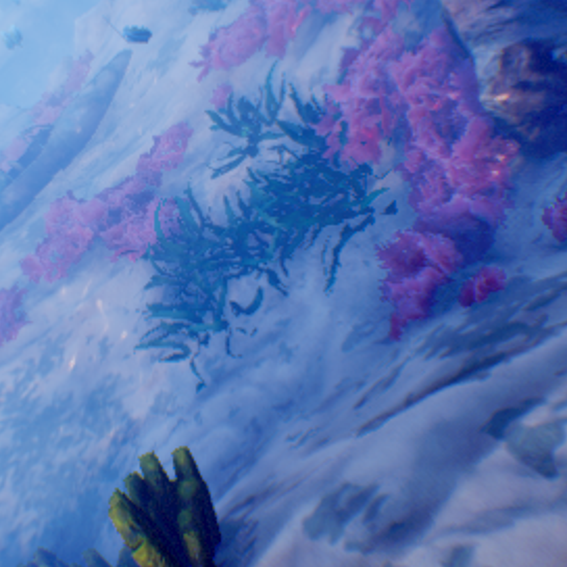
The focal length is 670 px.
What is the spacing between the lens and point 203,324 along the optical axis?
30.6 feet

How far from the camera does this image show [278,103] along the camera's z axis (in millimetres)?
10829

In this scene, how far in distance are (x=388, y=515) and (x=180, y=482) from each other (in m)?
1.55

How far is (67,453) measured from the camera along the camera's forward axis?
375 inches

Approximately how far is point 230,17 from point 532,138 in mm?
8675

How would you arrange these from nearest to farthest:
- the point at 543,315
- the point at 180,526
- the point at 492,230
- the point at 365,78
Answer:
1. the point at 180,526
2. the point at 543,315
3. the point at 492,230
4. the point at 365,78

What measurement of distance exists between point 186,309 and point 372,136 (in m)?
3.43

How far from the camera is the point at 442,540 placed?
9.54 feet

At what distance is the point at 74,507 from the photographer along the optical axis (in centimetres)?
892

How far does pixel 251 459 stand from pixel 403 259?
2.52m

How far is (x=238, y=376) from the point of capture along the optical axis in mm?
8742

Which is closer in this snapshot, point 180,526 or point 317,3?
point 180,526

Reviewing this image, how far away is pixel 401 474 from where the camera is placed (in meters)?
3.55

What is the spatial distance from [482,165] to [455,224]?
2.48 ft

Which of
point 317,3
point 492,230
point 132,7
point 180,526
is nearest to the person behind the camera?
point 180,526

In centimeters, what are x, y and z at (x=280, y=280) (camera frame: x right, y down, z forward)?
(-10, -8, 907)

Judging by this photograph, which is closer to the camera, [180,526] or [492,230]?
[180,526]

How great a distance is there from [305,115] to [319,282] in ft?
8.74

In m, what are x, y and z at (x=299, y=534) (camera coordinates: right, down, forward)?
(0.03, 1.17, 3.48)

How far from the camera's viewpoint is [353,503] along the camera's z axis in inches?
136

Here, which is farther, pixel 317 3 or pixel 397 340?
pixel 317 3

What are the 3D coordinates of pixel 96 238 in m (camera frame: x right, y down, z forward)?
(-3.49, -0.83, 12.04)

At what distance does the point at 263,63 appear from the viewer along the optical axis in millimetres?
11600
